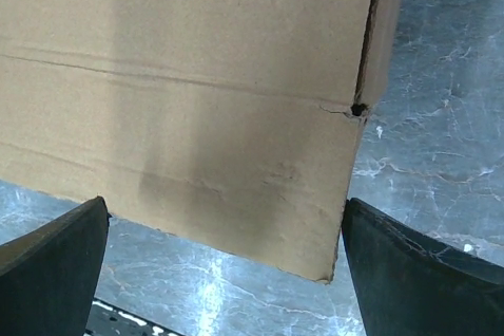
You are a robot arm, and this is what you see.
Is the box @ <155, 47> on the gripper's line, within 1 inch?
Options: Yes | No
No
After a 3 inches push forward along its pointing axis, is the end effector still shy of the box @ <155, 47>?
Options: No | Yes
No
